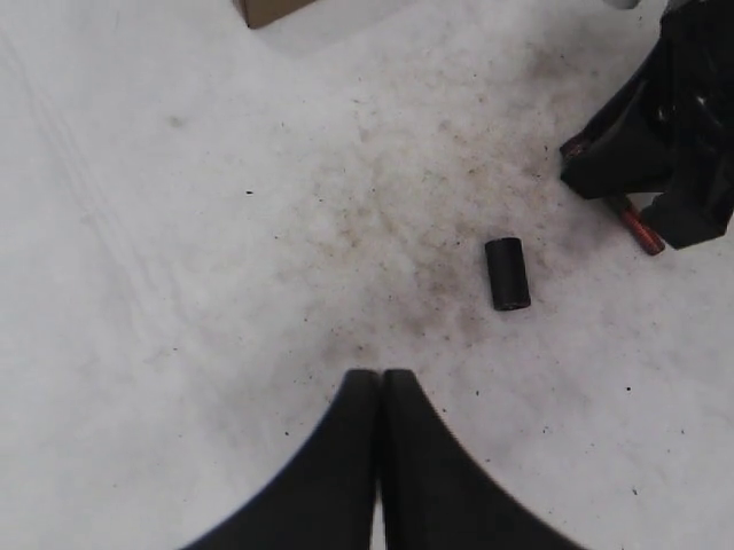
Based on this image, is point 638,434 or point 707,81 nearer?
point 707,81

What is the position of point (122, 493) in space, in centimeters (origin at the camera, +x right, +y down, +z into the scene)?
(-10.7, 10.6, 25.0)

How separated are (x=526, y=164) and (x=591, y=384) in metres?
0.118

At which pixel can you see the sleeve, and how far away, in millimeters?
(505, 274), 275 millimeters

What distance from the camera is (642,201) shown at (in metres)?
0.305

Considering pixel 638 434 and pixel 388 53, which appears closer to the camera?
pixel 638 434

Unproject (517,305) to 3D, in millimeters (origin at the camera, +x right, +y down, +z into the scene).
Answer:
(72, 26, 273)

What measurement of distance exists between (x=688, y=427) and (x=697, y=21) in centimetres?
18.6

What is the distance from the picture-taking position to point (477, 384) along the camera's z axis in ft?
0.899

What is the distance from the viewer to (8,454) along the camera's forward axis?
0.250 meters

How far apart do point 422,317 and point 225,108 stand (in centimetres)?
15.1

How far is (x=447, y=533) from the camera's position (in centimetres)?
6.2

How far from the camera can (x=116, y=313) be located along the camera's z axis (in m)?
0.269

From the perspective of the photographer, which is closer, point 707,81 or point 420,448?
point 420,448

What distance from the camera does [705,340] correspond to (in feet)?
0.946

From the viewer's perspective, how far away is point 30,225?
10.89 inches

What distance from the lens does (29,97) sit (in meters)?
0.293

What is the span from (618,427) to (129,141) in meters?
0.281
